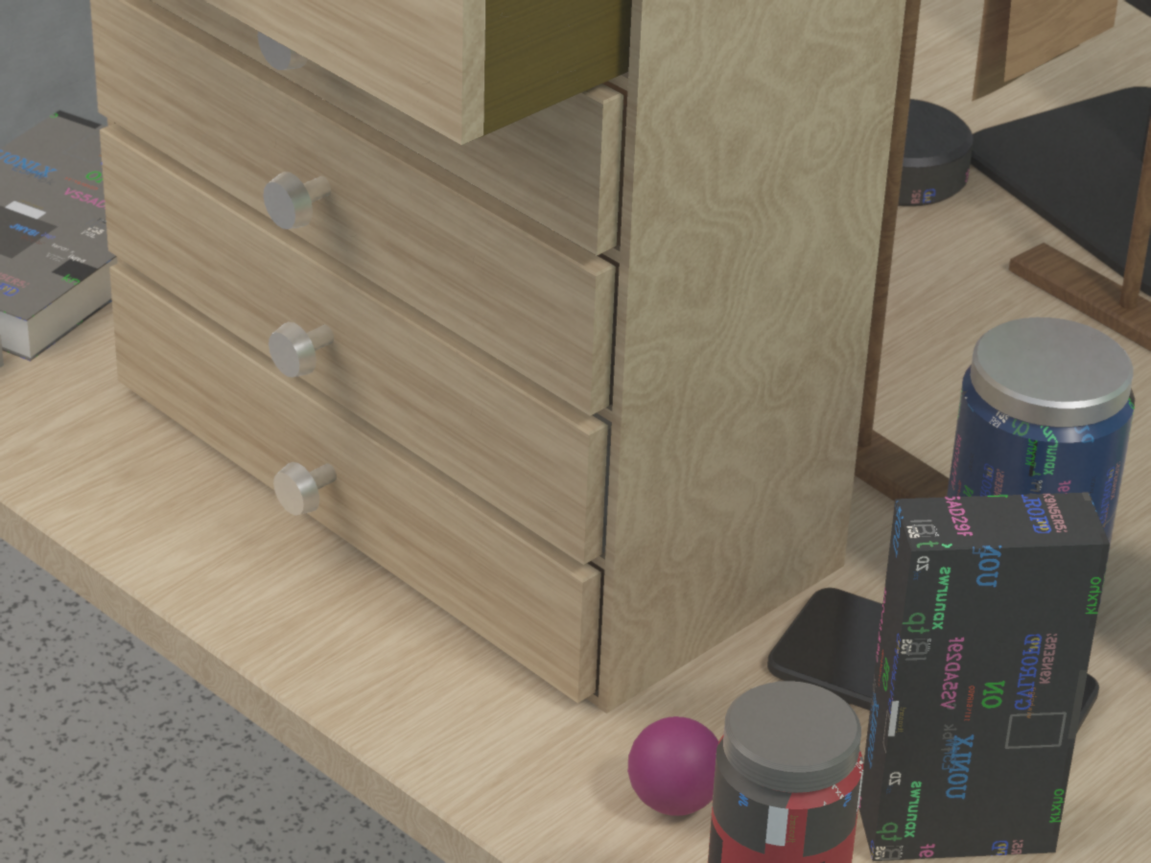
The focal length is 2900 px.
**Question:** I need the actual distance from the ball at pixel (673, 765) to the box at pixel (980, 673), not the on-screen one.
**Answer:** 0.5 feet

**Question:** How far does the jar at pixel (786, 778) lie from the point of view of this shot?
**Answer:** 3.9 feet

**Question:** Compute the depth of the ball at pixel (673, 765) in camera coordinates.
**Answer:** 4.4 feet

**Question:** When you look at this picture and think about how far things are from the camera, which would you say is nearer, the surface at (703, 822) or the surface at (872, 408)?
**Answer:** The surface at (703, 822)

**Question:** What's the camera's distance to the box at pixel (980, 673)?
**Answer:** 4.2 feet

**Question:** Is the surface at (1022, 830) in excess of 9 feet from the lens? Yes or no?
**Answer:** No

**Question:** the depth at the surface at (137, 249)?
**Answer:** 5.1 feet

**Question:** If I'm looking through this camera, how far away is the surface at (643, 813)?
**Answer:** 4.5 feet

